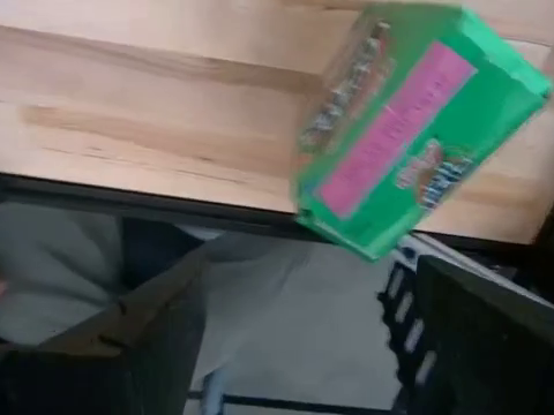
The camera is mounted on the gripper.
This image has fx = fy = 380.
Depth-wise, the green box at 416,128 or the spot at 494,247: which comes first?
green box at 416,128
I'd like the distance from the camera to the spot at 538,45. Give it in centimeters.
20
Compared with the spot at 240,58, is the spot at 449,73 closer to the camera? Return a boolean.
true
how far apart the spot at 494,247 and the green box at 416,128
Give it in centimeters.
20
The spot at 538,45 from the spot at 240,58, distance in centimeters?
17
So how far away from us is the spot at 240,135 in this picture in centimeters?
24
